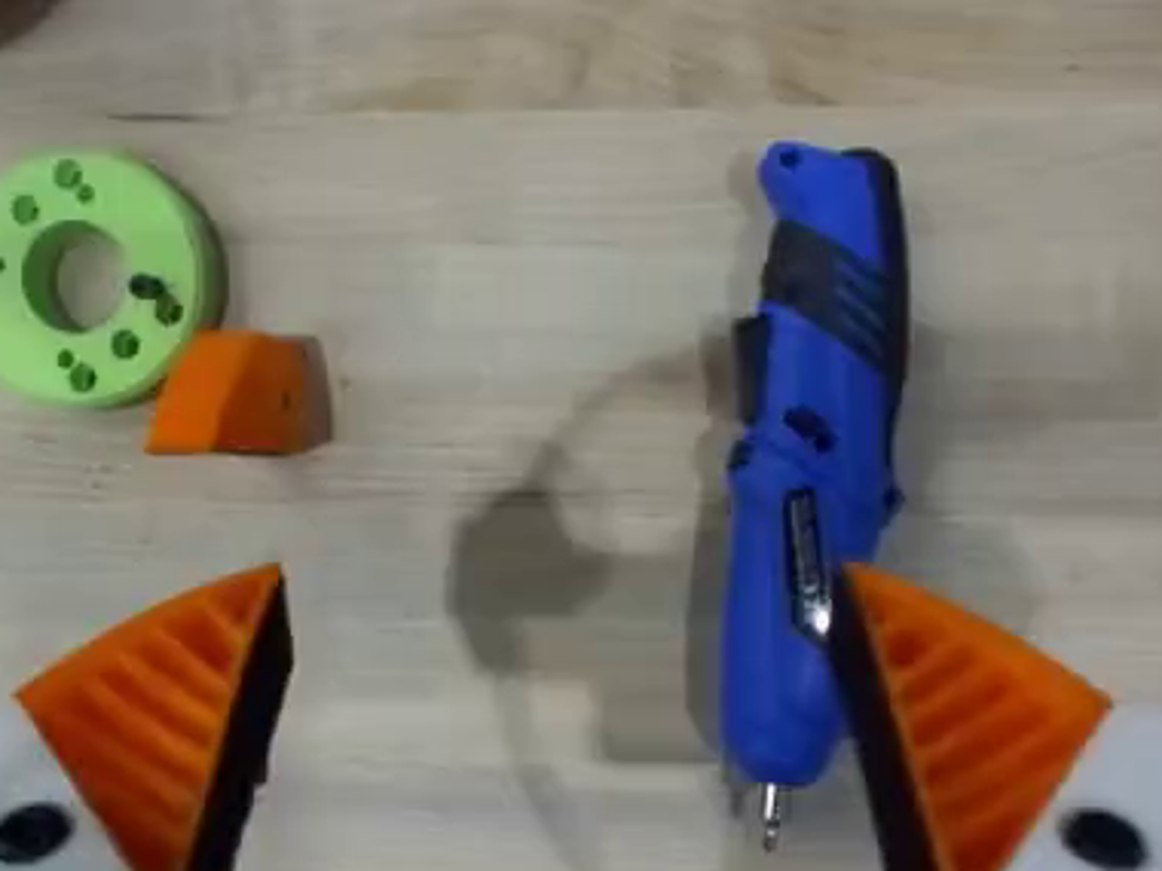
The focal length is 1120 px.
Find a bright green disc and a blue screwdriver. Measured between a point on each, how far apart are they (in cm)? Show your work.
Bright green disc: at (71, 197), depth: about 37.9 cm
Blue screwdriver: at (824, 334), depth: about 34.5 cm
Gap across the image: about 25.2 cm
Depth gap = 37.9 - 34.5 = 3.4 cm
Straight-line distance = sqrt(gap across the image^2 + depth gap^2) = sqrt(25.2^2 + 3.4^2) = 25.4 cm
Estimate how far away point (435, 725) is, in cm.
40.2
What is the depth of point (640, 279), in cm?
38.5
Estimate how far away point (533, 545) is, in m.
0.40
